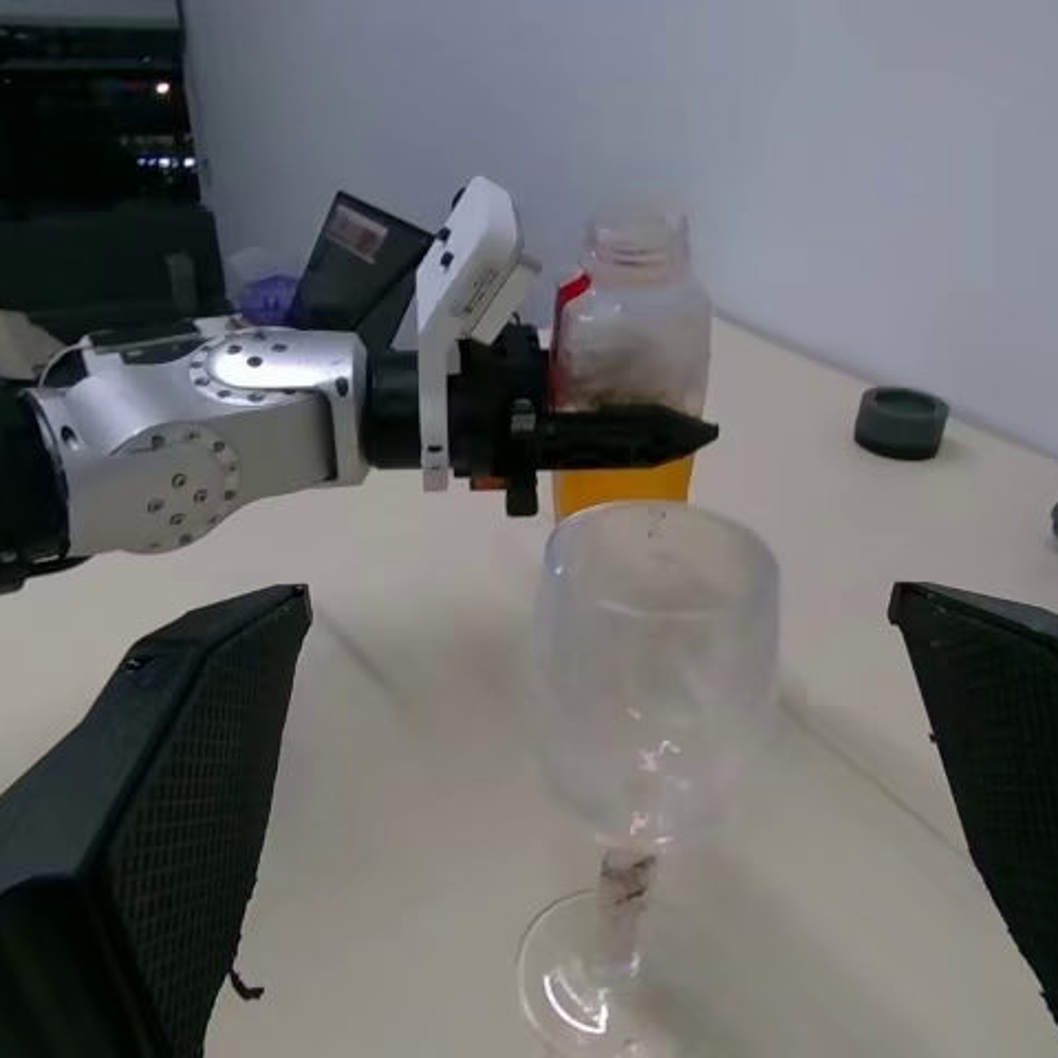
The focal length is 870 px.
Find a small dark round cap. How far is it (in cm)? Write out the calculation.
Pixel: (900, 419)
Edge pixels: (858, 414), (941, 433)
Apparent size = √((941 − 858)² + (433 − 414)²) = 85 px
Actual size ≈ 6.0 cm
Depth = focal length × actual size / apparent size = 870 × 6.0 / 85 = 61.4 cm
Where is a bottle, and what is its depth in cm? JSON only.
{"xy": [635, 325], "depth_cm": 31.8}
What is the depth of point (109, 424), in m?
0.29
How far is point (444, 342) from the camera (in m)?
0.32
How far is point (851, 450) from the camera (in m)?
0.66
